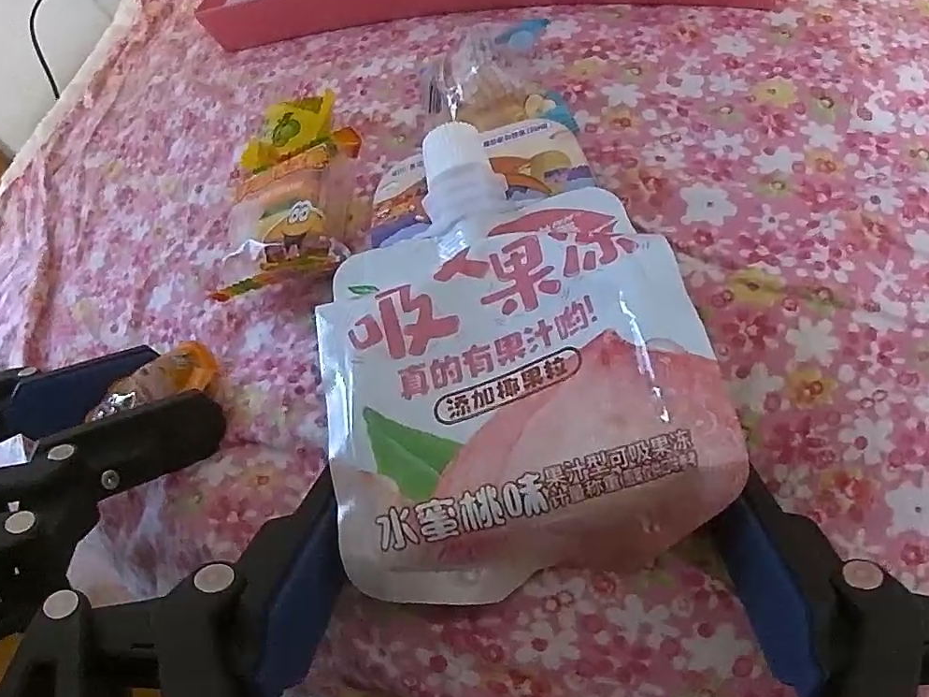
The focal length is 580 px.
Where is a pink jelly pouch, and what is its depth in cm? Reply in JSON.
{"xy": [527, 398], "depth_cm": 9.4}
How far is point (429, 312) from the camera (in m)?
0.105
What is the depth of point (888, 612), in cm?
6.2
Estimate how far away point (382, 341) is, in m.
0.103
